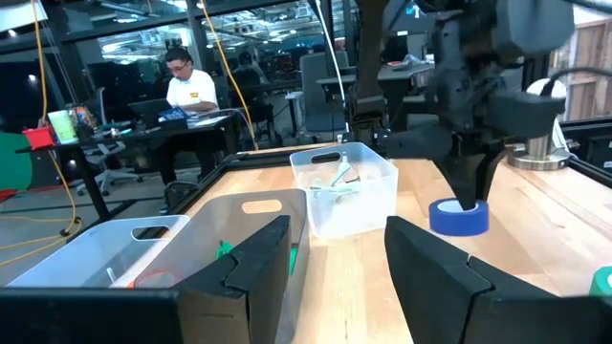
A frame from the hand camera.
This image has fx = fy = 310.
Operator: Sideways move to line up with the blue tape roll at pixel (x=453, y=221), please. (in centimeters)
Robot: right by 14.9
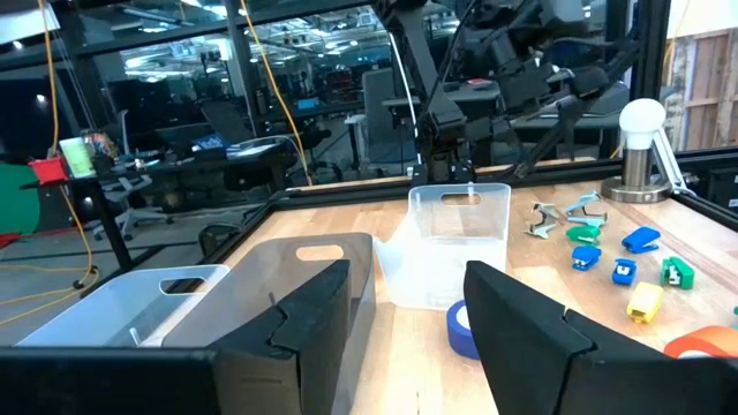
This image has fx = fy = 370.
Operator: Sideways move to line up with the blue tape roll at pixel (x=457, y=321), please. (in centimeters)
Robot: right by 7.2
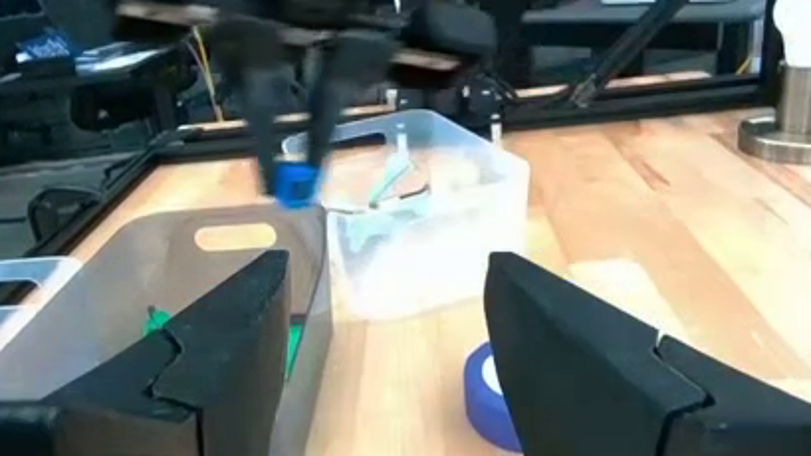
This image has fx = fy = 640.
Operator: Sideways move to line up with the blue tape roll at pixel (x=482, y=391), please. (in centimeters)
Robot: right by 6.8
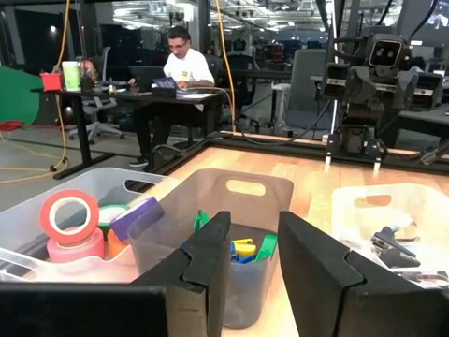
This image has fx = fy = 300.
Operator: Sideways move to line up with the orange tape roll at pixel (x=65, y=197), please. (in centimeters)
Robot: left by 20.1
